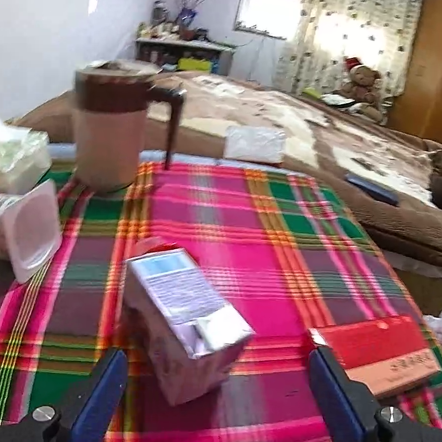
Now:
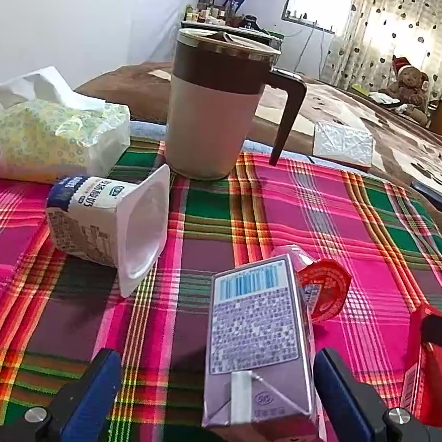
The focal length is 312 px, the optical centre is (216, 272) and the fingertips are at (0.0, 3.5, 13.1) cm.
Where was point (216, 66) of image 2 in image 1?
[105, 93]
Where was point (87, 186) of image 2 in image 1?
out of view
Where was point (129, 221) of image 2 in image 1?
[15, 224]
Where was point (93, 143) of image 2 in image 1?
[10, 168]
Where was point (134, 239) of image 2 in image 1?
[24, 238]
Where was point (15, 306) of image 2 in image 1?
out of view
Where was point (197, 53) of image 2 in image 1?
[88, 85]
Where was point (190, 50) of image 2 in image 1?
[82, 82]
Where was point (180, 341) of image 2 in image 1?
[58, 312]
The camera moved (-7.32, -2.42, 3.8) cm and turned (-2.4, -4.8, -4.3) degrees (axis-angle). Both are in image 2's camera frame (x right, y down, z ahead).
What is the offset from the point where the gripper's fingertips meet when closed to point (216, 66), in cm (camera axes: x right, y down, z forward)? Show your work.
In image 1: (105, 93)
Lens distortion: too large to triangulate
Depth ≈ 20.0 cm
Right of the camera ≈ 0.0 cm
Down from the camera ≈ -15.7 cm
From the fingertips = (right, down, depth) − fingertips = (0.0, -15.7, 20.0) − (0.0, 3.5, 13.1) = (0.0, -19.2, 6.9) cm
Is that point where the fingertips would close? no
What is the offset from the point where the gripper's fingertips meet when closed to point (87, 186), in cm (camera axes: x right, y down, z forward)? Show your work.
In image 1: out of view, so can't triangulate
Depth ≈ 15.5 cm
Right of the camera ≈ -7.0 cm
Down from the camera ≈ -4.7 cm
From the fingertips = (right, down, depth) − fingertips = (-7.0, -4.7, 15.5) − (0.0, 3.5, 13.1) = (-7.0, -8.2, 2.4) cm
Is that point where the fingertips would close? no
